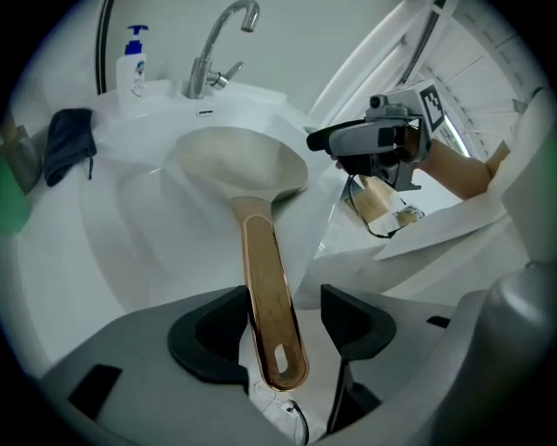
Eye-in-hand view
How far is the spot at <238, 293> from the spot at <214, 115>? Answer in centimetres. 42.5 cm
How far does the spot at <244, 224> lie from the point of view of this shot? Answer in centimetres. 12.3 cm
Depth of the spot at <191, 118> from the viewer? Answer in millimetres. 234 mm
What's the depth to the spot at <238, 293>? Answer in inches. 2.8 in
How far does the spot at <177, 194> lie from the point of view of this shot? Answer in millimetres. 236 mm
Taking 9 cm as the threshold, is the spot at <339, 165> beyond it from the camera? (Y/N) Y
